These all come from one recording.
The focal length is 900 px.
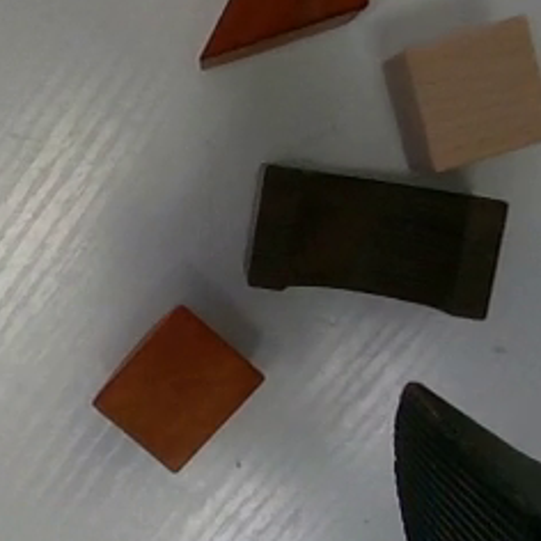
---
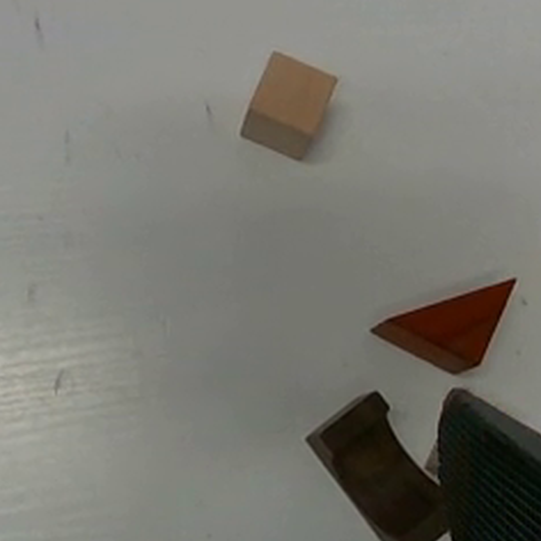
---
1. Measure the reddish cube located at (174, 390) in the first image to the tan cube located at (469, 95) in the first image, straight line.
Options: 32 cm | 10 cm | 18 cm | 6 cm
10 cm
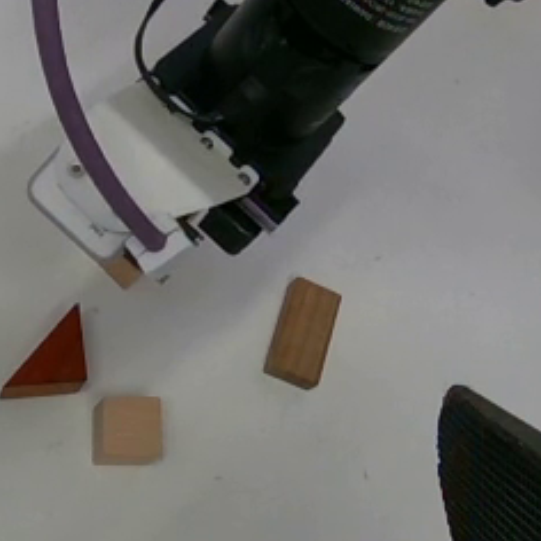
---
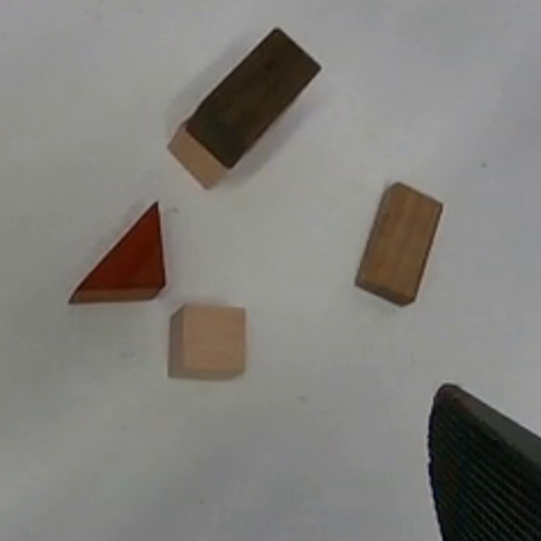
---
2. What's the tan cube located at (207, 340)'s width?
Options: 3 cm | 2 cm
3 cm
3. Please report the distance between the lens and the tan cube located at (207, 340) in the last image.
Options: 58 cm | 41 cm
41 cm
